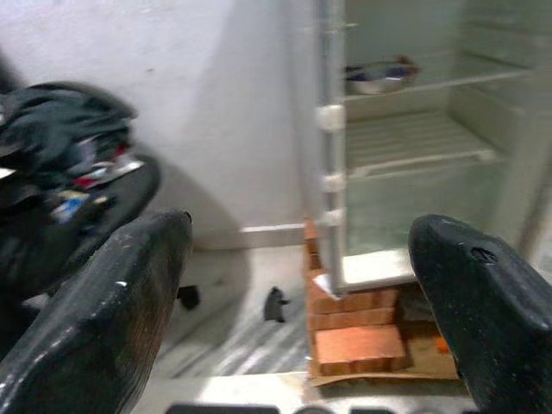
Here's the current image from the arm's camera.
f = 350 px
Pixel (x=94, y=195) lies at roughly 754 millimeters from the camera.
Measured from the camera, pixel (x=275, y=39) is 896 millimeters away.
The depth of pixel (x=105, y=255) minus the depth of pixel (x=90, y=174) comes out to -731 millimeters.
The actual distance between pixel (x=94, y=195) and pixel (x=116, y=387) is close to 788 millimeters.
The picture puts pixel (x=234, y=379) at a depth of 874 millimeters.
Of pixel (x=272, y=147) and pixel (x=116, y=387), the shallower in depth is pixel (x=116, y=387).
